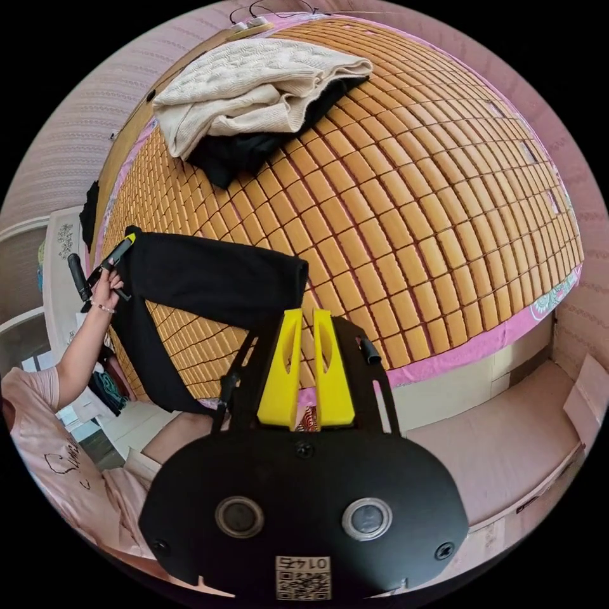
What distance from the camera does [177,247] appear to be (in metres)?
0.23

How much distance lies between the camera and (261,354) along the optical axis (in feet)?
0.27

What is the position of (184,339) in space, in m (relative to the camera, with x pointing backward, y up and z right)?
(-0.275, -0.052, -0.219)

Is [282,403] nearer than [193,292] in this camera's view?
Yes

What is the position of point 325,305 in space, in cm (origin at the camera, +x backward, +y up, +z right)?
(-17.4, 0.5, 1.9)

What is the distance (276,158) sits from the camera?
0.15 m

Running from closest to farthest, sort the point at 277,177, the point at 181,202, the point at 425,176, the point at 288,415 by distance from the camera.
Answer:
the point at 288,415 → the point at 425,176 → the point at 277,177 → the point at 181,202

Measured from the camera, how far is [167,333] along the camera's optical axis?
29.7 cm

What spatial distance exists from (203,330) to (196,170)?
0.834 feet

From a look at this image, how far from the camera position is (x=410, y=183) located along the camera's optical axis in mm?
120

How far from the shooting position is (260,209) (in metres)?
0.17

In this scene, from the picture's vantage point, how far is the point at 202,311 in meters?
0.23

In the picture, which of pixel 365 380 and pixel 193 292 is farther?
pixel 193 292

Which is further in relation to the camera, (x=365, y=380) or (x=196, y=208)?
(x=196, y=208)

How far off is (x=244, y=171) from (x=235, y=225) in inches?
2.70

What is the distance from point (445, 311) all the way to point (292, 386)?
15.3 centimetres

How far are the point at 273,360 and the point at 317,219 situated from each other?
13.6cm

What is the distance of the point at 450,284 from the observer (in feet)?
0.42

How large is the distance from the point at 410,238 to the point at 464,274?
0.205 ft

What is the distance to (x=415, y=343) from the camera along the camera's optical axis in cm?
15.1

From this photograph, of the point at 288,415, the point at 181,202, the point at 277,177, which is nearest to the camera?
the point at 288,415

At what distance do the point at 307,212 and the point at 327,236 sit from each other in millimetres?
32

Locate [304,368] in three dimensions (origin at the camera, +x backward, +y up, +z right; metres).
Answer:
(-0.201, -0.067, -0.002)
